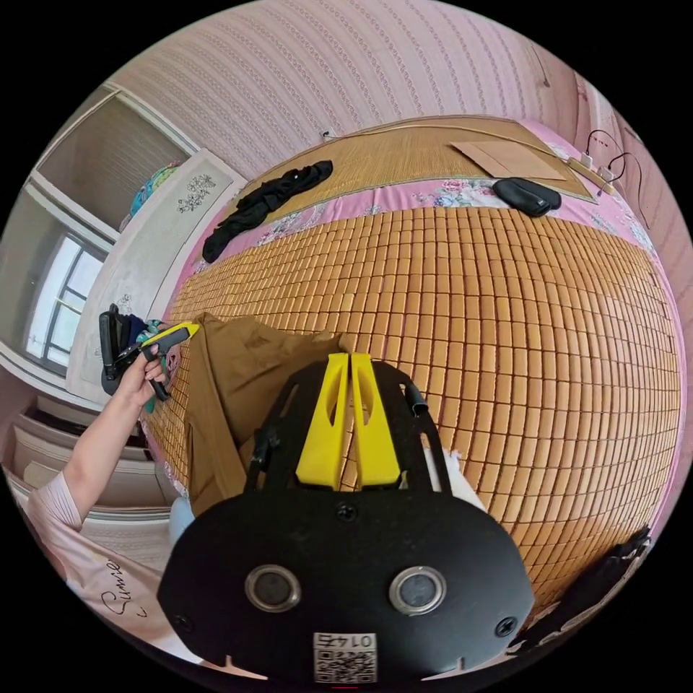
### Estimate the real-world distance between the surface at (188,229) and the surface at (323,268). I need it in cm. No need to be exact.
135 cm.

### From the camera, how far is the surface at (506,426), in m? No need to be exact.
0.22 m.

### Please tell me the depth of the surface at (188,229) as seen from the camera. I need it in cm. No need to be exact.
99 cm.

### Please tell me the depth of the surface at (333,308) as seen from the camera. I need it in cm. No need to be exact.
40 cm.

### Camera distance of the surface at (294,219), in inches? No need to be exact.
24 in.

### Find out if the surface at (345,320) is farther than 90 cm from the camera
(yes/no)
No.

